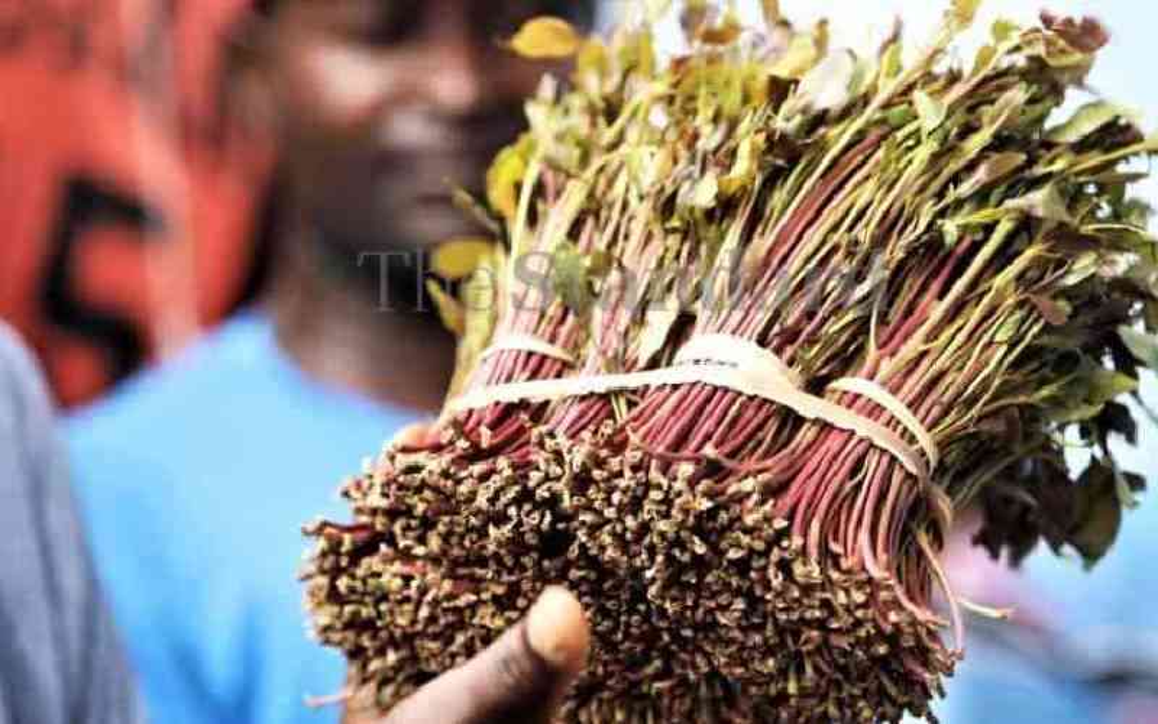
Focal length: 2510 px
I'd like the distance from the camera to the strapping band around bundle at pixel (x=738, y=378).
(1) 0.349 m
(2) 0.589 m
2
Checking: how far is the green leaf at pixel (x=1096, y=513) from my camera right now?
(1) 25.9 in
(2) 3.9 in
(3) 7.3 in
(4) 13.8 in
1
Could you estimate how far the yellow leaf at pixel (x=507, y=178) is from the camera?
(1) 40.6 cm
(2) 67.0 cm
2
